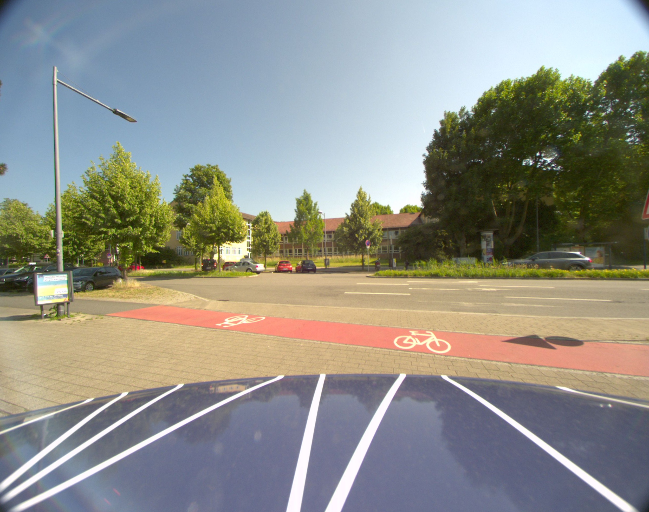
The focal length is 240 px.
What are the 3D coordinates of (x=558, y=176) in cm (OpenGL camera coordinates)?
(2469, 833, -2513)

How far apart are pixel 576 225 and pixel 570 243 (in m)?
3.98

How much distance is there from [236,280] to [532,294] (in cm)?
1818

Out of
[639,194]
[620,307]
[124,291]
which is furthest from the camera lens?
[639,194]

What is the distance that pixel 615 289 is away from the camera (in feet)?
33.4

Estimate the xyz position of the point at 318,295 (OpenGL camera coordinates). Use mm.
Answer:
(-319, -1911, -11508)

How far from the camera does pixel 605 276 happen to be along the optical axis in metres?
13.1

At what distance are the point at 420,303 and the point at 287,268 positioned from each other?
64.9 ft

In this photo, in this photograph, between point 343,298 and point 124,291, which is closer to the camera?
point 343,298

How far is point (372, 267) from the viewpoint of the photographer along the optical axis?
98.7 ft

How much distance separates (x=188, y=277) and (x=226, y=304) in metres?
13.7

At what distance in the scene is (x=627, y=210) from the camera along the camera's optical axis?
26321mm

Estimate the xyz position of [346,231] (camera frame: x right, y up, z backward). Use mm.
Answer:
(2185, 2404, -23329)

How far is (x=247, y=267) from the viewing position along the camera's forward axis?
2375 cm

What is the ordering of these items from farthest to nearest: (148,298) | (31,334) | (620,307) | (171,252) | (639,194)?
(171,252)
(639,194)
(148,298)
(620,307)
(31,334)

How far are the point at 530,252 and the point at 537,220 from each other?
6216mm

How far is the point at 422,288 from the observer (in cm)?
1197

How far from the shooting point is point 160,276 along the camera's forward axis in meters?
22.2

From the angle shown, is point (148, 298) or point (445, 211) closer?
point (148, 298)

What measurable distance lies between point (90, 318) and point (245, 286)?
8.09 m

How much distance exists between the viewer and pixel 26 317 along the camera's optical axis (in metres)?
7.54

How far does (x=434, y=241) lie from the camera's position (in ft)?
112

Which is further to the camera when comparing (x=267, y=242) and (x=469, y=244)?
(x=469, y=244)
